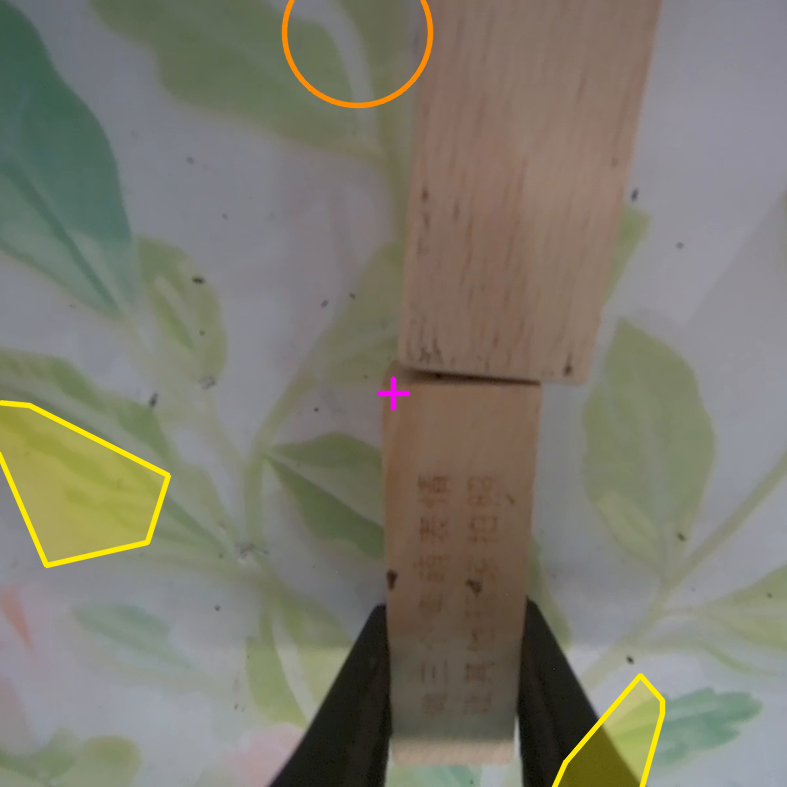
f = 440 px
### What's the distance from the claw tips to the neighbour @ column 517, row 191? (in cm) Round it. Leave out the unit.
8

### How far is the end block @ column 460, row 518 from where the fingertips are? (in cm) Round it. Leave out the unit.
4

